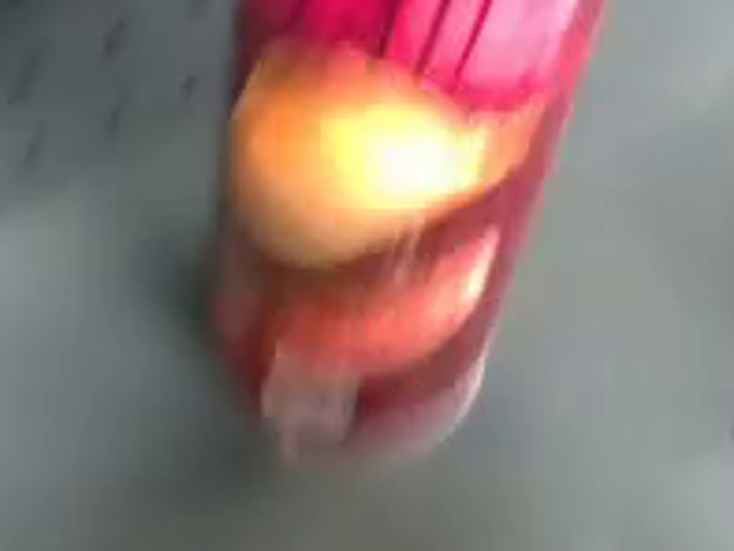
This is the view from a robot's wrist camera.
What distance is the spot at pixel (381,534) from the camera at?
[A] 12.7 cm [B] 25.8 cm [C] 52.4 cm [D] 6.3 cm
[B] 25.8 cm
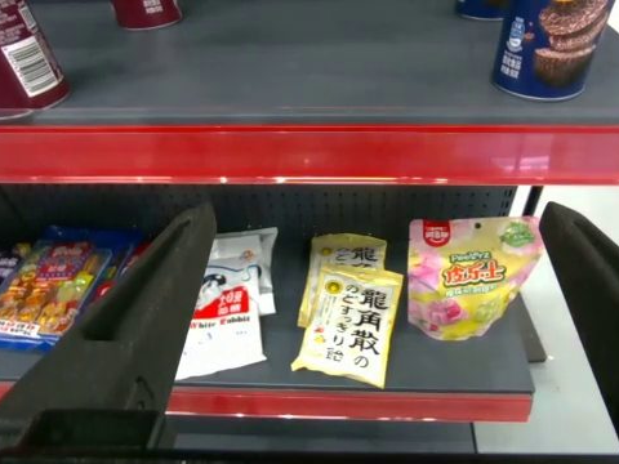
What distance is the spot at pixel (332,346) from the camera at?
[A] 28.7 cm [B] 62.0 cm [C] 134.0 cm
[B] 62.0 cm
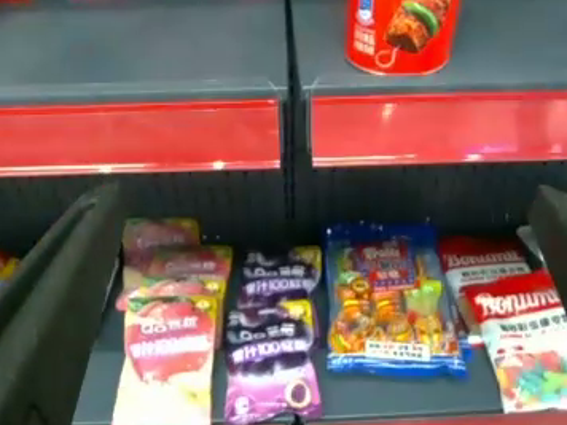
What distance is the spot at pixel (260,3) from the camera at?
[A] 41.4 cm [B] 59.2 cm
[A] 41.4 cm
